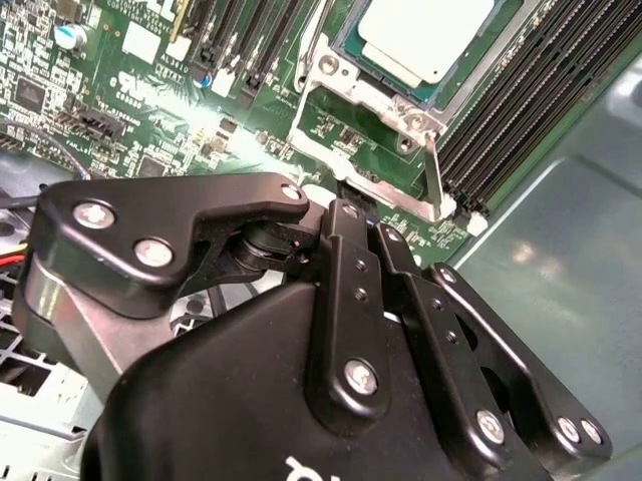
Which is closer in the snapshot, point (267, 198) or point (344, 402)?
point (344, 402)

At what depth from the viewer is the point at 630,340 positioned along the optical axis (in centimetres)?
12.7

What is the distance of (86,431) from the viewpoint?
0.175 meters

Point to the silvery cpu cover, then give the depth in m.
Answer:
[351,45], 0.162 m

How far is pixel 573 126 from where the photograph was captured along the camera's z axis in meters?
0.186

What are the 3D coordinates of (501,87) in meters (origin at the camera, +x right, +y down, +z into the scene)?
(0.081, -0.067, 0.175)

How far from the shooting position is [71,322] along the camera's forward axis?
6.9 cm

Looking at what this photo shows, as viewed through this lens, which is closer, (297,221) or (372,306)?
(372,306)

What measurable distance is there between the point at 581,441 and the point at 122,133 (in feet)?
0.664

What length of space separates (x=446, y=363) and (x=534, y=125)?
0.151m

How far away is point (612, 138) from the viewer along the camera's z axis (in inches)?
6.57

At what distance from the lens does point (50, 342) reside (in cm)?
7.7

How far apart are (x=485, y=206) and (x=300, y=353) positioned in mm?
152

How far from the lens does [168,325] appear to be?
0.074m

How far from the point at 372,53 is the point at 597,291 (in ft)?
0.412

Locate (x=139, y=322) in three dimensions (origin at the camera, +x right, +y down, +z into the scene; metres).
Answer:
(-0.032, 0.015, 0.071)

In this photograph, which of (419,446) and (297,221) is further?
(297,221)

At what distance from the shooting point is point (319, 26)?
161mm
